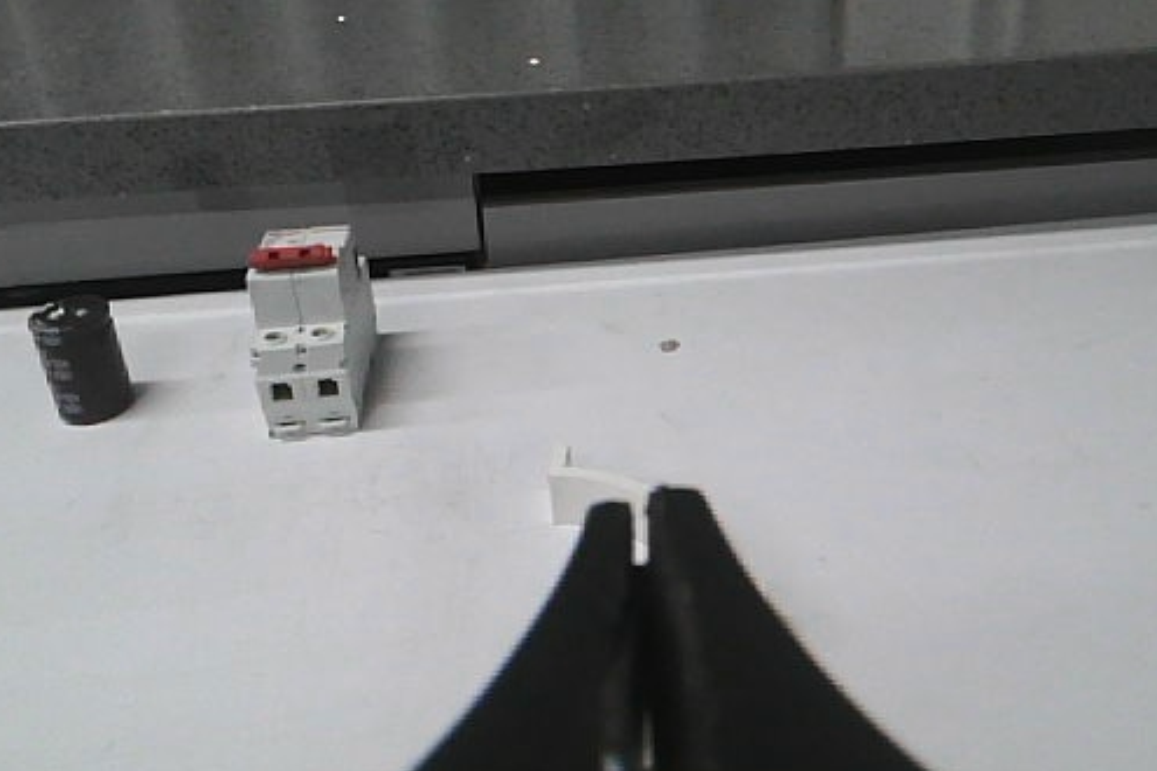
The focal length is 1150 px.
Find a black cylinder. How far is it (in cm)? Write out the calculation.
Position in the image: (73, 332)
Edges: (63, 299), (103, 419)
Size in the image = √((103 - 63)² + (419 - 299)²) = 126 px
Actual size ≈ 5.2 cm
Distance = focal length × actual size / size in the image = 1150 × 5.2 / 126 = 47.5 cm
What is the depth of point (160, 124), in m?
0.53
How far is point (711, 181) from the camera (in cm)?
59.1
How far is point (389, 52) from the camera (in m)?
0.61
